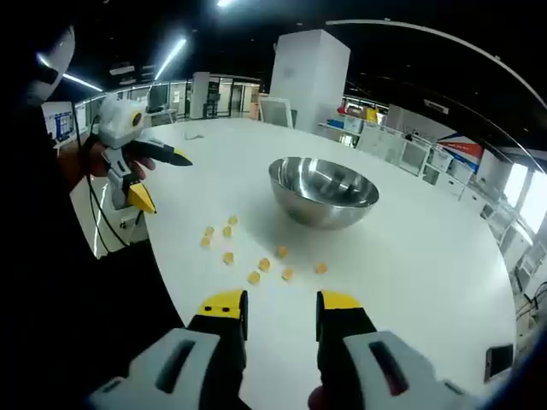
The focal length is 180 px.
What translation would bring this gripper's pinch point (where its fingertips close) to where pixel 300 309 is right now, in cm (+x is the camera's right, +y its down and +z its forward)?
(1.0, 6.7, 5.9)

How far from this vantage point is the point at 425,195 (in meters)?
0.603

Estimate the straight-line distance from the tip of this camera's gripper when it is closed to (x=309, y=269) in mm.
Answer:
121

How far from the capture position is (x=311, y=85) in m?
2.542

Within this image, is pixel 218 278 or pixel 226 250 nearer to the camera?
pixel 218 278

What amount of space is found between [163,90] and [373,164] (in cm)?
674.0

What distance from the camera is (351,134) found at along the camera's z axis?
242.3 cm

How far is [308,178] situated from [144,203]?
0.975 feet

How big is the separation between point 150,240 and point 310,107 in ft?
10.183

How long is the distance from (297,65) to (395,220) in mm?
3359

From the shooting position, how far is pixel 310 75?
2468 mm

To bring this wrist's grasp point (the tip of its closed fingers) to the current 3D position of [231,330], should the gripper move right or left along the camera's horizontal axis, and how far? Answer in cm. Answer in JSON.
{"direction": "left", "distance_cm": 3.2}

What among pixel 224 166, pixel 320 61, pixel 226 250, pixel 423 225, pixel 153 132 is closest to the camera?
pixel 226 250

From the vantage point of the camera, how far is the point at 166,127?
1.150 m

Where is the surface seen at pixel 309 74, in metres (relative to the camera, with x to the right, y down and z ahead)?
(0.470, -2.244, 2.469)

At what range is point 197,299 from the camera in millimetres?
174

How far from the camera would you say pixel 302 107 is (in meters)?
2.801

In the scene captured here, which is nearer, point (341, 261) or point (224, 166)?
point (341, 261)

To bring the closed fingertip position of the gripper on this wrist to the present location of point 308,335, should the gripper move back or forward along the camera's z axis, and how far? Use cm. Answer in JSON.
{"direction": "forward", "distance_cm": 3.0}

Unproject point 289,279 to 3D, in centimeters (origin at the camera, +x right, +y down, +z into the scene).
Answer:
(0.9, 9.7, 22.2)

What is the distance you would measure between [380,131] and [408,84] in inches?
168.88

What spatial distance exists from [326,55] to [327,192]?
3363 mm

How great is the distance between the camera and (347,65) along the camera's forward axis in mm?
2746

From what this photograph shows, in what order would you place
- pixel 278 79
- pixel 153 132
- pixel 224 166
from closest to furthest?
pixel 224 166
pixel 153 132
pixel 278 79

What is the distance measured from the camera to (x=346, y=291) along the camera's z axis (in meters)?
0.213

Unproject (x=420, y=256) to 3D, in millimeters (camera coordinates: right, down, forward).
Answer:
(282, 104, 280)

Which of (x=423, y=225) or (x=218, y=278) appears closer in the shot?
(x=218, y=278)
